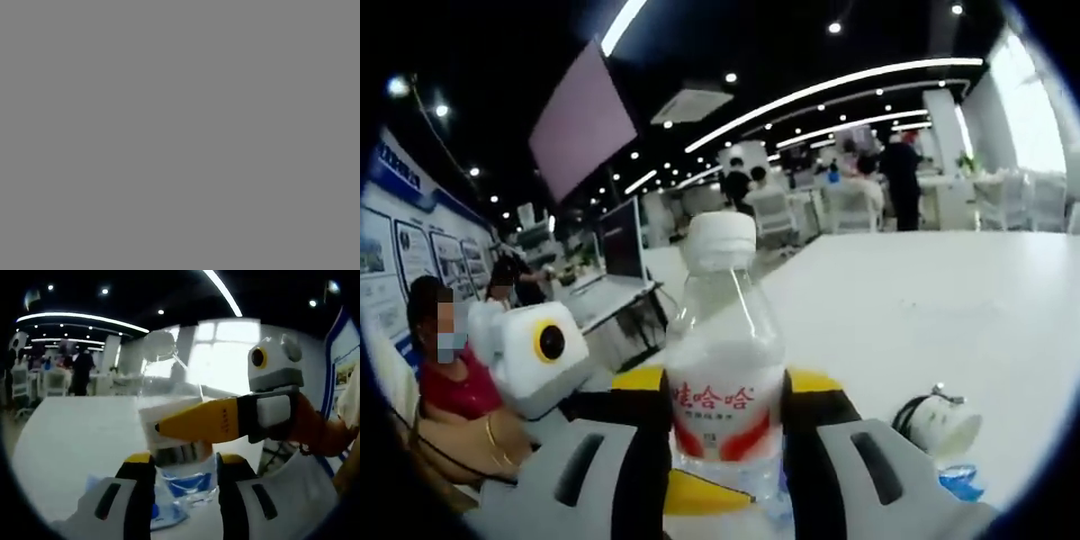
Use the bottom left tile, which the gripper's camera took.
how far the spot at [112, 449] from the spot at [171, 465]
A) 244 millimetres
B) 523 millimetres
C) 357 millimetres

C

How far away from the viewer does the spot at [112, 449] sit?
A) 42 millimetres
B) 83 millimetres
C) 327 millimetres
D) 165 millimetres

C

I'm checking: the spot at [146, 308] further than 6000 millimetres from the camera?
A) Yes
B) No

B

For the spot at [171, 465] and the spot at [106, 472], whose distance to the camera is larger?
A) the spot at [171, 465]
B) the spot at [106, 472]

B

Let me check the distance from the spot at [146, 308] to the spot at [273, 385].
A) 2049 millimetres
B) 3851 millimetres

B

